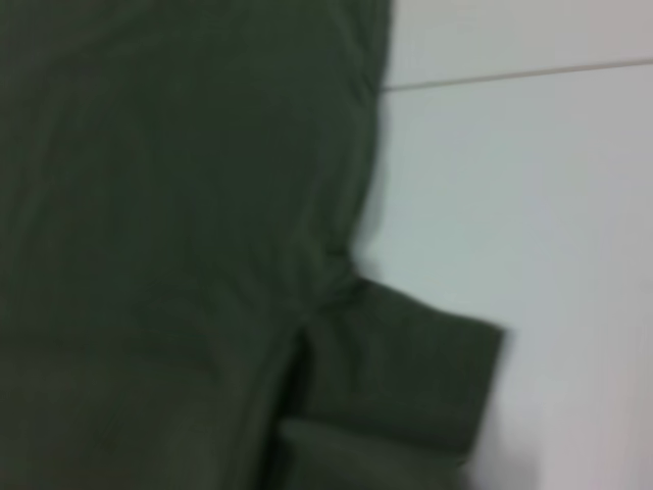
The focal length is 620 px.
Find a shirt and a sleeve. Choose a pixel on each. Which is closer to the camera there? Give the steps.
Shirt: pixel (174, 204), depth ≈ 41.9 cm
Sleeve: pixel (408, 373), depth ≈ 30.9 cm
Depths: 30.9 < 41.9
Closer to the camera: sleeve
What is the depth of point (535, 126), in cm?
35.8
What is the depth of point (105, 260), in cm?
41.3
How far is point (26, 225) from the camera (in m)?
0.456
